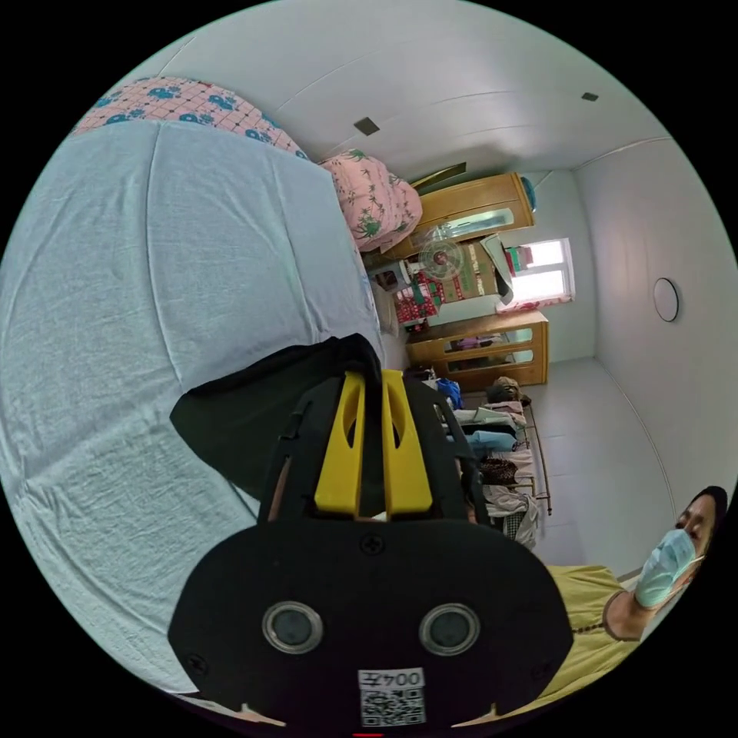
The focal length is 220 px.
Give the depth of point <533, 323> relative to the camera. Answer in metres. 2.30
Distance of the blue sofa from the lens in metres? Not in this picture.
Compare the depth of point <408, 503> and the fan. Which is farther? fan
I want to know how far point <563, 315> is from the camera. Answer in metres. 2.50
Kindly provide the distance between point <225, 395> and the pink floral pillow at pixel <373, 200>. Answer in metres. 1.32
